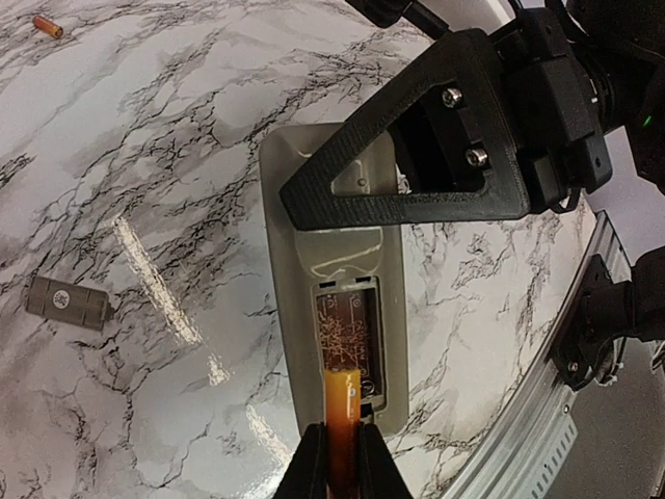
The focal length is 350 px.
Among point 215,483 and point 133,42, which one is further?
point 133,42

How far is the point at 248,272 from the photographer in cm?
22.0

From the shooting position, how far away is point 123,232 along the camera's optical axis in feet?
0.633

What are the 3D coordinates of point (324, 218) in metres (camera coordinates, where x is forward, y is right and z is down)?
(0.108, -0.004, -0.012)

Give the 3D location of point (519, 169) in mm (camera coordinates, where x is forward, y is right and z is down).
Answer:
(102, 59, -28)

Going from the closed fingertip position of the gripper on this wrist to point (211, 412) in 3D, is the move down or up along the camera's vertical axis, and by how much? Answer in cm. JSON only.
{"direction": "down", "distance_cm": 3.9}

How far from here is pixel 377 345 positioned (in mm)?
129

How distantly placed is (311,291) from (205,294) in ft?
0.370

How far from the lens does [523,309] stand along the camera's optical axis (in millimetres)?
312

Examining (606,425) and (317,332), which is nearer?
(317,332)

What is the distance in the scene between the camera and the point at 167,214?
208 millimetres

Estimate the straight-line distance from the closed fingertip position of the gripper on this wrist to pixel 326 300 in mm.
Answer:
48

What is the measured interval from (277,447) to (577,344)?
1.081 feet

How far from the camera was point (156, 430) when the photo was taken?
16.9 cm

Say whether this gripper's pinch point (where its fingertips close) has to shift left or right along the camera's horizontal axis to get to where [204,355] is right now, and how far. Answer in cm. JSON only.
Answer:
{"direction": "left", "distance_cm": 8.2}

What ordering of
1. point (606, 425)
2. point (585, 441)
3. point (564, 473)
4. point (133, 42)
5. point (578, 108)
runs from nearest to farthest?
1. point (578, 108)
2. point (133, 42)
3. point (564, 473)
4. point (585, 441)
5. point (606, 425)

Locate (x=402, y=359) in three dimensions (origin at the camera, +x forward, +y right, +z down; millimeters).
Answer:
(132, 25, 40)

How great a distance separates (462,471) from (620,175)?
1.573 ft

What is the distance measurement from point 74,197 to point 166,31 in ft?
0.568

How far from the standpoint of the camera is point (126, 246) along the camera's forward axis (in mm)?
192

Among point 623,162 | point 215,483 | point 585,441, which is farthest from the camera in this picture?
point 623,162

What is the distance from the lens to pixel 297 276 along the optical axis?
0.118 meters

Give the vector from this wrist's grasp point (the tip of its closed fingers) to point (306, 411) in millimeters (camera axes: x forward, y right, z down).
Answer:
(34, -14, 7)

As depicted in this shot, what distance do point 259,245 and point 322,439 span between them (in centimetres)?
16.1

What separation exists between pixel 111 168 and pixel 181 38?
14.1 cm

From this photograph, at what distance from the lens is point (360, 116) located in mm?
102

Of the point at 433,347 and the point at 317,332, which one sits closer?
the point at 317,332
